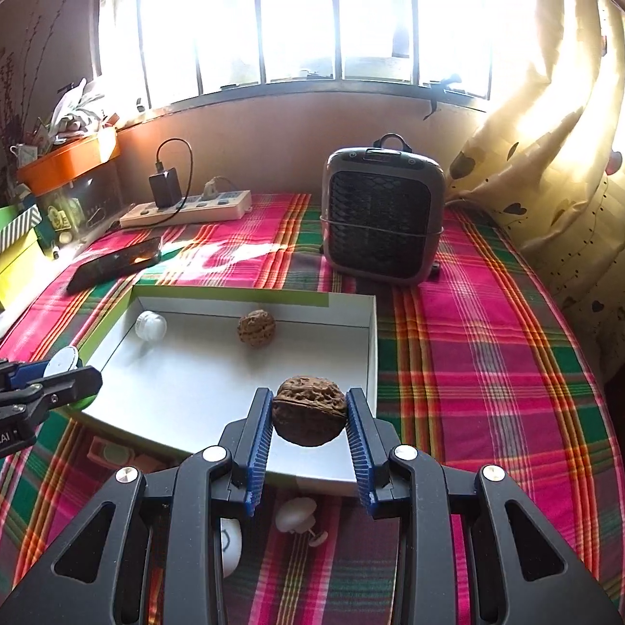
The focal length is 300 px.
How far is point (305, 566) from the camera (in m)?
0.124
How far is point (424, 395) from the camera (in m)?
0.201
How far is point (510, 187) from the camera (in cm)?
35.2
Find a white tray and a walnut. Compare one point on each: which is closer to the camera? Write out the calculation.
White tray: at (173, 393), depth ≈ 21.2 cm
Walnut: at (309, 413), depth ≈ 10.7 cm
Compare the depths: 10.7 < 21.2
Answer: walnut
